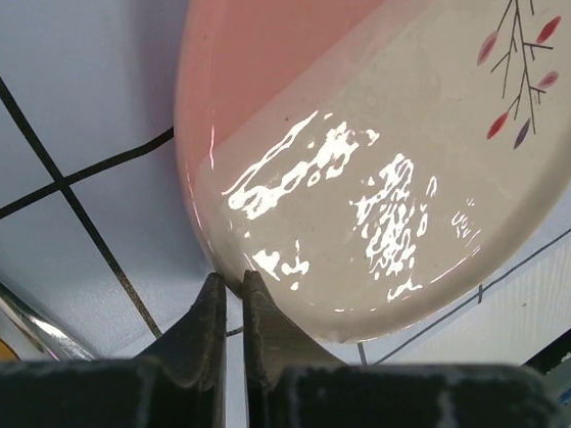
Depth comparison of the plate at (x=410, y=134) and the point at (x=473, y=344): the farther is the point at (x=473, y=344).
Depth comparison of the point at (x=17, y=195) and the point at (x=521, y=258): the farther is the point at (x=521, y=258).
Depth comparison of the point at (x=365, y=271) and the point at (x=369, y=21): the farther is the point at (x=365, y=271).
